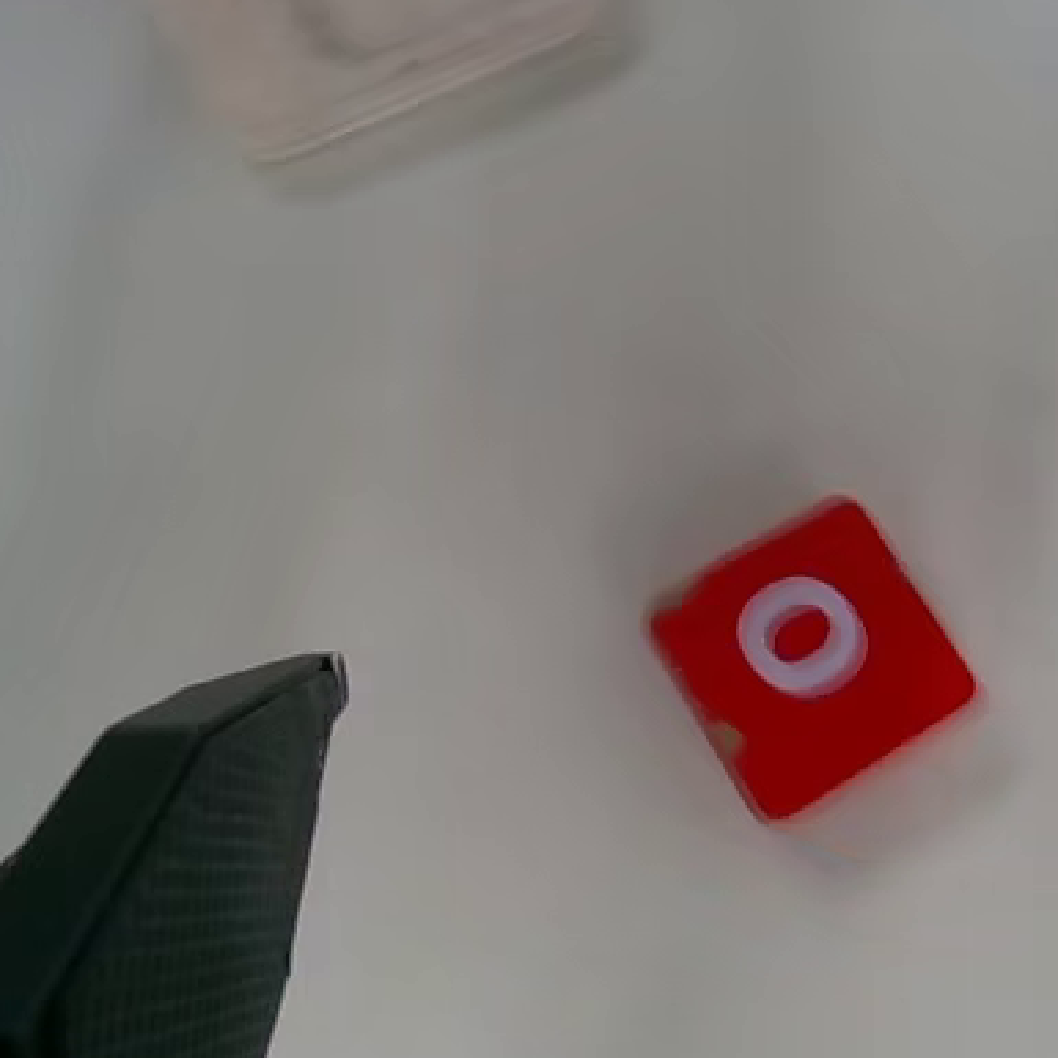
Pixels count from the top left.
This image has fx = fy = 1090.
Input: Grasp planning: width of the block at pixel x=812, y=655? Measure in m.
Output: 0.033
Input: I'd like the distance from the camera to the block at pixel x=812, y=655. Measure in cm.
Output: 13.7
